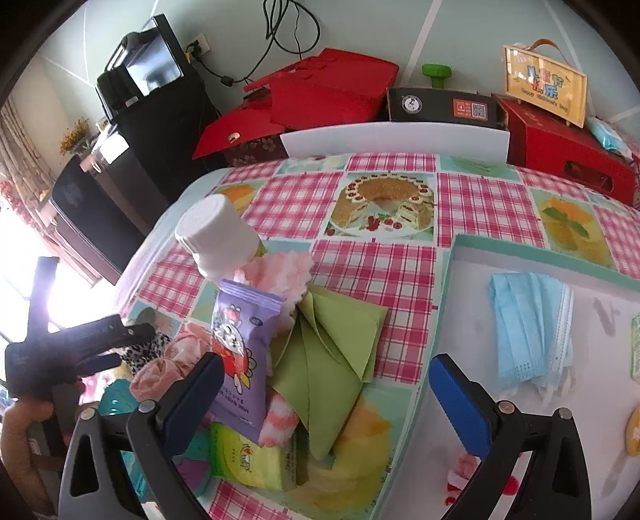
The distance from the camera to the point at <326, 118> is 353 mm.
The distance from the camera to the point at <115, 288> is 330 mm.
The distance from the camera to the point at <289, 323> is 151 mm.
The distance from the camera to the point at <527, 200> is 201 mm.
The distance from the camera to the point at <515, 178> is 222 mm.
